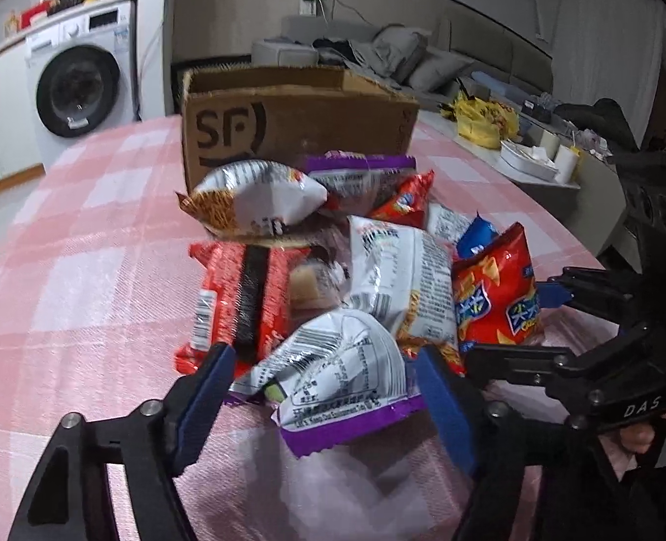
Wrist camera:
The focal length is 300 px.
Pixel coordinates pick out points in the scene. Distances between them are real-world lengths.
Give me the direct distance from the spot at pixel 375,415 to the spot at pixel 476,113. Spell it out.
Five feet
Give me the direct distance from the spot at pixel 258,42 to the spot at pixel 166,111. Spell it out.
Four feet
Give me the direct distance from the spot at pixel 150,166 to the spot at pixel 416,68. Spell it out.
Nine feet
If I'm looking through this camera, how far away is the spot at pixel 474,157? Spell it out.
Two feet
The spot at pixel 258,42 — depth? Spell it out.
Seven feet
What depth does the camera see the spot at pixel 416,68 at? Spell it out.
Eight feet
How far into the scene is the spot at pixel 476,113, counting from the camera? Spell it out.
Four feet
